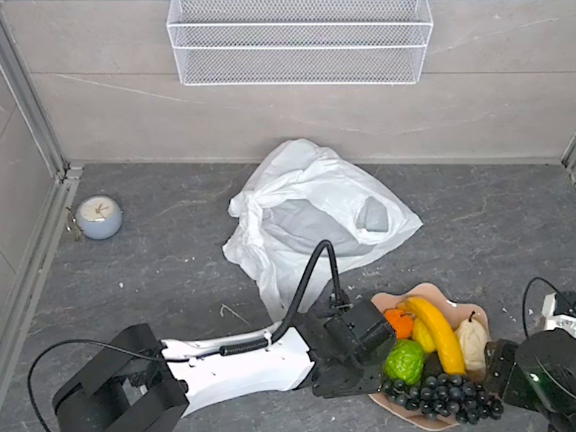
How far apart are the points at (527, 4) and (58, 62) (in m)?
0.90
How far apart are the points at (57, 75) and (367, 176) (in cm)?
65.7
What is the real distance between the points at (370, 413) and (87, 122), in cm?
83.4
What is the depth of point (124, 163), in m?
1.24
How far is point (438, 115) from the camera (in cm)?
116.8
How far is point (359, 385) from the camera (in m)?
0.77
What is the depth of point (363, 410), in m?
0.88
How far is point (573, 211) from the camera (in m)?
1.16
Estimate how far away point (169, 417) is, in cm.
45.2
